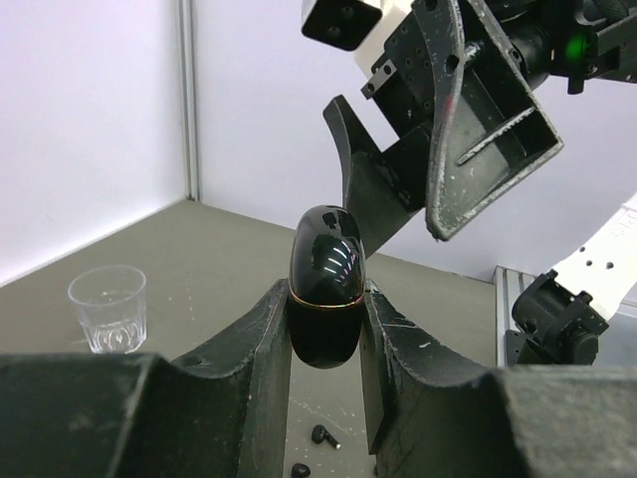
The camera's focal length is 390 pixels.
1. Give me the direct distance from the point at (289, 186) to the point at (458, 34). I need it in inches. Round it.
Best guess: 28 inches.
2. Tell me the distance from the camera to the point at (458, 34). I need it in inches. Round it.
The camera is 7 inches from the point at (458, 34).
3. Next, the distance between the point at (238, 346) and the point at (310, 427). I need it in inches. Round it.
My estimate is 15 inches.
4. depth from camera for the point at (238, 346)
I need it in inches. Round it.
I'd estimate 3 inches.
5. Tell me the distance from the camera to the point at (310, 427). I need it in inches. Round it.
Its depth is about 17 inches.
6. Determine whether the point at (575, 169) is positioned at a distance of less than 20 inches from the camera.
No
